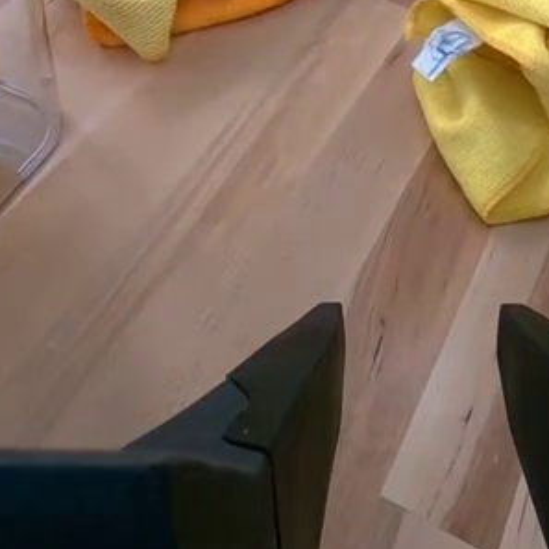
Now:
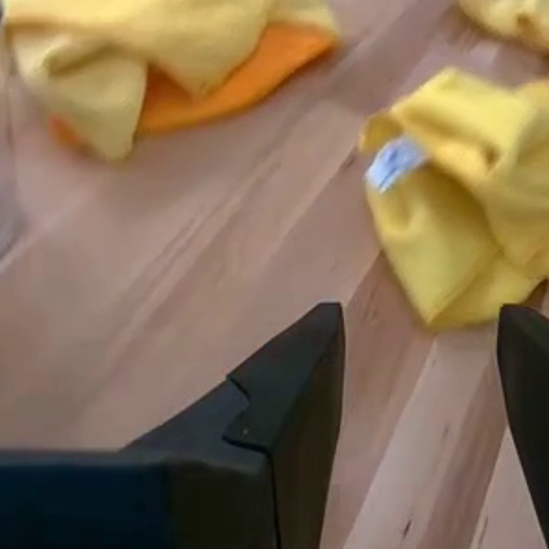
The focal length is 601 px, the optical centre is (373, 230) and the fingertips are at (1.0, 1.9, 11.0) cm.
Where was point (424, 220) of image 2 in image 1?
[476, 109]
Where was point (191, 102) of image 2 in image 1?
out of view
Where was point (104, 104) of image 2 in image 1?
out of view
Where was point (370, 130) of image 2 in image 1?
[417, 16]
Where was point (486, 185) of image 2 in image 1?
[544, 68]
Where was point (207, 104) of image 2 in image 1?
out of view
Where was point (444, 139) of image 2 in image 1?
[497, 21]
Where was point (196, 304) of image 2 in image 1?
[244, 202]
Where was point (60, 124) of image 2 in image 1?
[94, 22]
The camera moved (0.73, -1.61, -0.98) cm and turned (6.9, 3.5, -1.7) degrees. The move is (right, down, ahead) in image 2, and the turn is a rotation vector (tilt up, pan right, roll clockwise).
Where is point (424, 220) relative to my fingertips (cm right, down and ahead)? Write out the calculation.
In image 1: (476, 109)
Lens distortion: small
Corrected for the turn = (476, 109) rotated by (-6.9, -3.5, 1.7) degrees = (440, 186)
Parallax in y = 186 - 220 = -34 px
Pixels from centre = 186 - 230 = -44 px
Depth = (focal length * move down - pixels from centre * move ahead) / parallax = (601 * (-1.61) - (-44) * (-0.98)) / (-34) = (-967.61 - 43.12) / (-34) = -1010.73 / (-34) = 29.7 cm
Right of the camera = (x - centre x) * depth / focal length = (424 - 373) * 29.7 / 601 = 2.5 cm
Down from the camera = (y - centre y) * depth / focal length = (220 - 230) * 29.7 / 601 = -0.5 cm
Offset = (right, down, depth) - fingertips = (2.5, -0.5, 29.7) - (1.0, 1.9, 11.0) = (1.5, -2.4, 18.7) cm
Between the fingers? no
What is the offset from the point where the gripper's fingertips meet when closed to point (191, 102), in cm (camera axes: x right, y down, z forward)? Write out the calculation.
In image 1: out of view, so can't triangulate
Estimated depth: about 33.0 cm
Right of the camera = (x - centre x) * depth / focal length = (191 - 373) * 33.0 / 601 = -10.0 cm
Down from the camera = (y - centre y) * depth / focal length = (102 - 230) * 33.0 / 601 = -7.0 cm
Offset = (right, down, depth) - fingertips = (-10.0, -7.0, 33.0) - (1.0, 1.9, 11.0) = (-11.0, -8.9, 22.0) cm
Between the fingers? no
